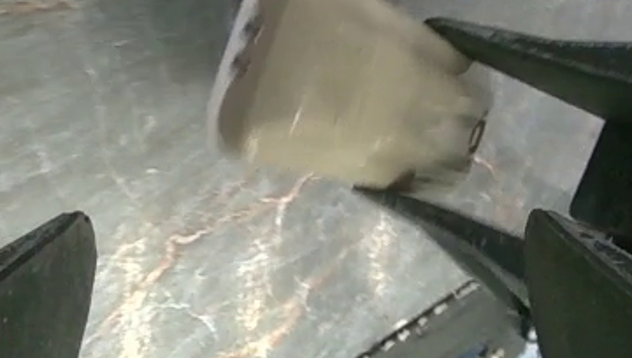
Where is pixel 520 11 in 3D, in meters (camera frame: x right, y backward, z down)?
(0.092, -0.338, -0.076)

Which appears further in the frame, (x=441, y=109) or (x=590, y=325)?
(x=441, y=109)

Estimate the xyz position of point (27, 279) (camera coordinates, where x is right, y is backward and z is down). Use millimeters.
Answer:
(-43, -114, 15)

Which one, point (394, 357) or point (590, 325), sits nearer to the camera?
point (590, 325)

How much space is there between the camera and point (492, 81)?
13.54 inches

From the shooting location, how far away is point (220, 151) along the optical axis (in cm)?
23.0

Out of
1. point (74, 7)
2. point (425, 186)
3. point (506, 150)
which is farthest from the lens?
point (506, 150)

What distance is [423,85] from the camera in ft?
0.69

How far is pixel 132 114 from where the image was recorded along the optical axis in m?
0.20

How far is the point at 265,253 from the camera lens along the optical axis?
27.2cm

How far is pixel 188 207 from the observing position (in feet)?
0.76

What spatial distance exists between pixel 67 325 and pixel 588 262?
0.09m

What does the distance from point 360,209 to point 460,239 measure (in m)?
0.09

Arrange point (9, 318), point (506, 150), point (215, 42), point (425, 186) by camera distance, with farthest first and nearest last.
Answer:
point (506, 150) > point (425, 186) > point (215, 42) > point (9, 318)

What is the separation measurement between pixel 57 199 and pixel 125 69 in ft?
0.12

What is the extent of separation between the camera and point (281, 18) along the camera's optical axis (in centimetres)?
16.3

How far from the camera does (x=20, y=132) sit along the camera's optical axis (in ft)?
0.58

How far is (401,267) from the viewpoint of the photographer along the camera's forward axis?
360mm

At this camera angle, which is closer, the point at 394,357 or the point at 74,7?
the point at 74,7

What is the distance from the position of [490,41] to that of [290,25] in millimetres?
82

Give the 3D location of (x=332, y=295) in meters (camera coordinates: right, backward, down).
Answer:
(0.007, -0.322, 0.048)

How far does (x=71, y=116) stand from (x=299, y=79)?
0.191 ft

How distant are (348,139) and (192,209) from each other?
0.212ft
